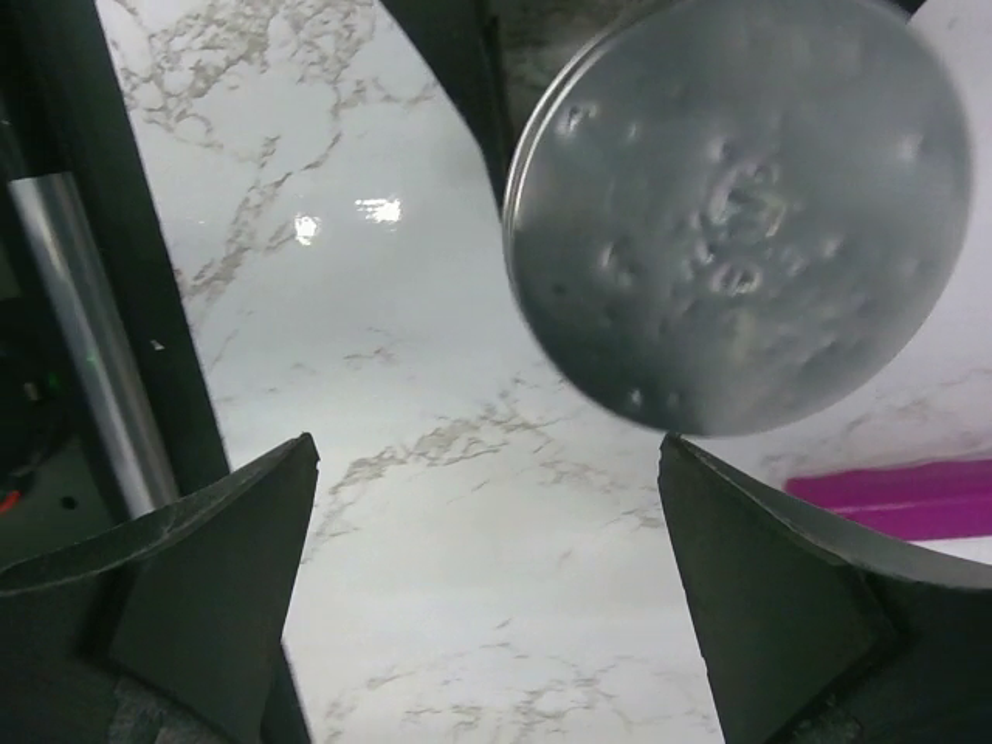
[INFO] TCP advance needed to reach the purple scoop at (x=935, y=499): 2.2 centimetres
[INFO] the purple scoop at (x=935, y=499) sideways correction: 16.0 centimetres to the right
